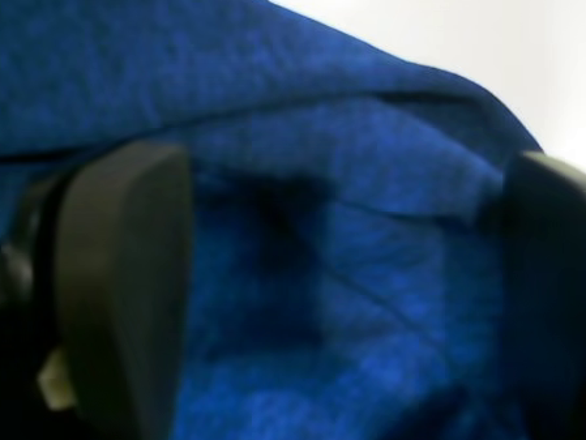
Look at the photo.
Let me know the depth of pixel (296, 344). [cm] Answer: About 12.4 centimetres.
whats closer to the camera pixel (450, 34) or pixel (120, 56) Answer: Pixel (120, 56).
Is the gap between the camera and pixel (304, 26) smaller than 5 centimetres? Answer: No.
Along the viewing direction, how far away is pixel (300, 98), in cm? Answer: About 11.3 centimetres.
